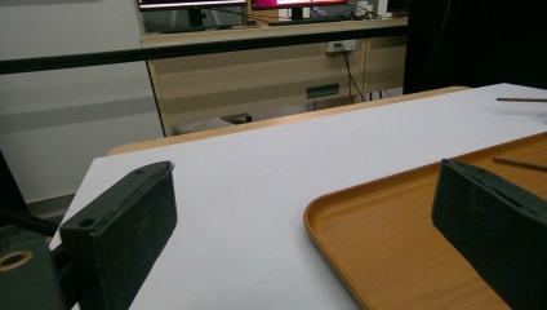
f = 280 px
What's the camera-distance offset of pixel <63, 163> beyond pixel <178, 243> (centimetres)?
101.8

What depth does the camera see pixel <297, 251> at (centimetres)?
20.8

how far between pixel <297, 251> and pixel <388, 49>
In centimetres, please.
169.9

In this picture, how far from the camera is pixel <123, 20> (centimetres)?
113.1

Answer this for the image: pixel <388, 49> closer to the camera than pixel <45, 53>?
No

